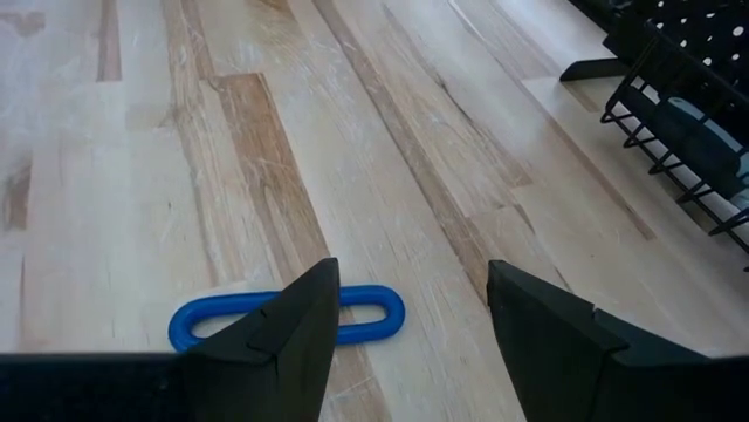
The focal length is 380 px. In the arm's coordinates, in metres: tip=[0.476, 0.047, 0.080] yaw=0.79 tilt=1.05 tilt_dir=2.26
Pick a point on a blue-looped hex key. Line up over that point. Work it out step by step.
Blue-looped hex key: pixel (372, 333)
Where the gripper would land: (374, 364)
Gap right in the picture ≈ -0.001 m
Gap up in the picture ≈ 0.011 m
Picture right, in the arm's axes = (cos(yaw), sin(yaw)) = (cos(0.79), sin(0.79)) = (0.704, 0.710)
Picture up, in the arm's axes = (-sin(yaw), cos(yaw)) = (-0.710, 0.704)
Move = gap right × picture right + gap up × picture up = -0.001 × (0.704, 0.710) + 0.011 × (-0.710, 0.704) = (-0.009, 0.007) m
New position = tip + move = (0.476, 0.047) + (-0.009, 0.007) = (0.467, 0.054) m
Distance to move = √((-0.009)² + 0.007²) = 0.011 m
Lined up before moving (within 0.02 m)? 0.011 < 0.02, so yes
